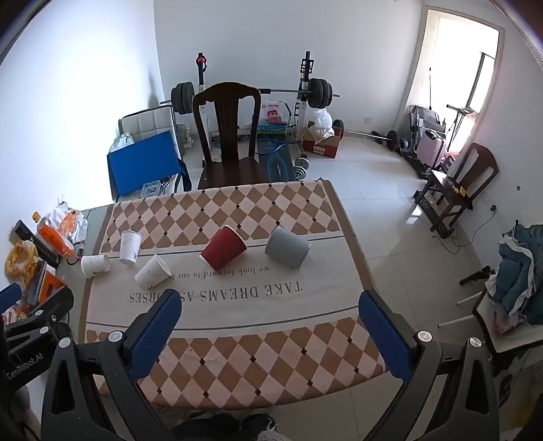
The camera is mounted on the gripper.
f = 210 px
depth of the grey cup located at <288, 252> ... 1.8ft
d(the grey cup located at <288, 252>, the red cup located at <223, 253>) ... 0.5ft
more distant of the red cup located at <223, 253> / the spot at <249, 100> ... the spot at <249, 100>
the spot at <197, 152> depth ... 7.3ft
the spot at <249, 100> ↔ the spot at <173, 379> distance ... 7.7ft
